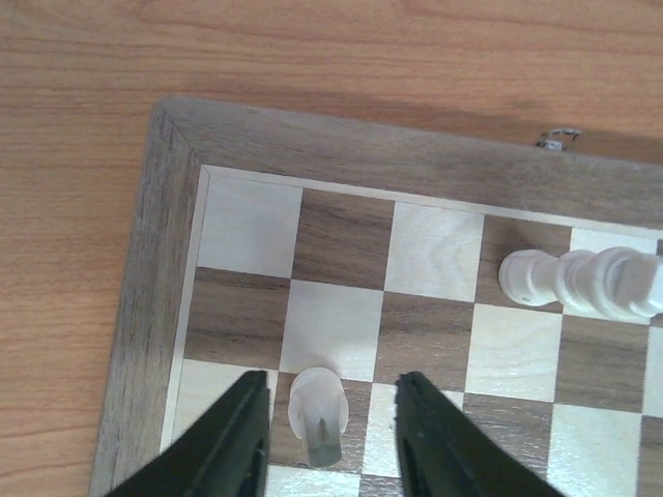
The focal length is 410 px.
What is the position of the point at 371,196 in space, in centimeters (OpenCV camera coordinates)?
(1.4, -1.8, 13.4)

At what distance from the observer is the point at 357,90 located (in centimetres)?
16.0

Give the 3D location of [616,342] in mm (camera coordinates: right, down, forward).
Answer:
(97, 31, 135)

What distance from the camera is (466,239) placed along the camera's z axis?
5.29 inches

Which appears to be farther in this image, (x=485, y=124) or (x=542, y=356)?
(x=485, y=124)

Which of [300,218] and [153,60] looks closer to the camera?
[300,218]

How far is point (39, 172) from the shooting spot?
0.15m

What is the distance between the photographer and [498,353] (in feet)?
0.44

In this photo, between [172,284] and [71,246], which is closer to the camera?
[172,284]

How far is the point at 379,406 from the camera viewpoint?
131mm

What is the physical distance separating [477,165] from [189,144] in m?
0.10

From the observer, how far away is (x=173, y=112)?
13.2cm

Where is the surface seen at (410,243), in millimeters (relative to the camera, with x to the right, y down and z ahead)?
(27, -2, 133)

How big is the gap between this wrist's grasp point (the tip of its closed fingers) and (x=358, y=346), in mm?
37

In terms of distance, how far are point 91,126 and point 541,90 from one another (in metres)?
0.18

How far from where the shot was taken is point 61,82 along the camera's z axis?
155 millimetres

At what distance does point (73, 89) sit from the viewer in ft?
0.51

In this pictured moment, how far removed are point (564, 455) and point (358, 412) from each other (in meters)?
0.07

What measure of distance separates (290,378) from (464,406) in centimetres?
5.8

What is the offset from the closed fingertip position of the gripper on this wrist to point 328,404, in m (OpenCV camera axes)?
(-0.001, 0.005, 0.010)

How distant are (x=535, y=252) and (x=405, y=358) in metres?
0.05

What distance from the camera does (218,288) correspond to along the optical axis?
130 mm

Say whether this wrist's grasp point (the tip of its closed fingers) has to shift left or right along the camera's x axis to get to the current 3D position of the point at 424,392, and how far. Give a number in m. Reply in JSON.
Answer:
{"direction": "right", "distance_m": 0.017}

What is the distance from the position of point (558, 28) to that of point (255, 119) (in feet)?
0.43

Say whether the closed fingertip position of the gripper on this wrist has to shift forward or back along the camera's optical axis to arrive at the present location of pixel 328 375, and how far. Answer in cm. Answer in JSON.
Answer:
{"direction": "forward", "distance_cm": 3.3}
